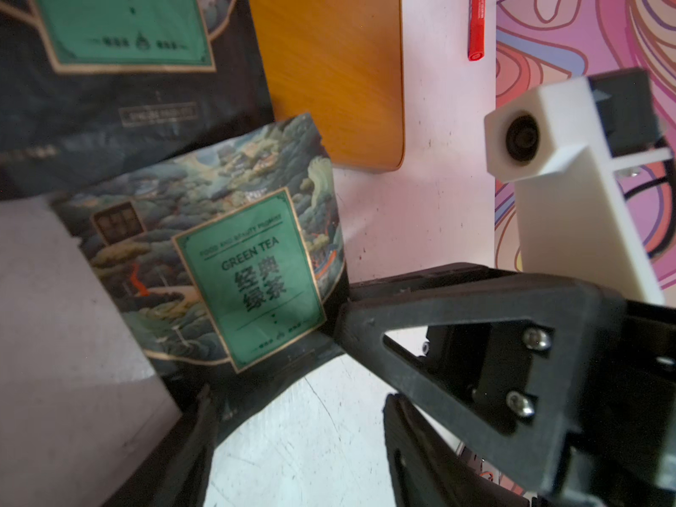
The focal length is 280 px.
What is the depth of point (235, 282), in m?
0.09
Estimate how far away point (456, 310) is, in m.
0.10
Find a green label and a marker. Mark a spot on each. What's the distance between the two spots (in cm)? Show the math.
Green label: at (243, 254), depth ≈ 8.9 cm
Marker: at (474, 43), depth ≈ 33.0 cm
Offset across the image ≈ 31.7 cm
Depth offset = 33.0 - 8.9 = 24.1 cm
Straight-line distance = √(offset across the image² + depth offset²) = √(31.7² + 24.1²) = 39.8 cm
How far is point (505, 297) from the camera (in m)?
0.09
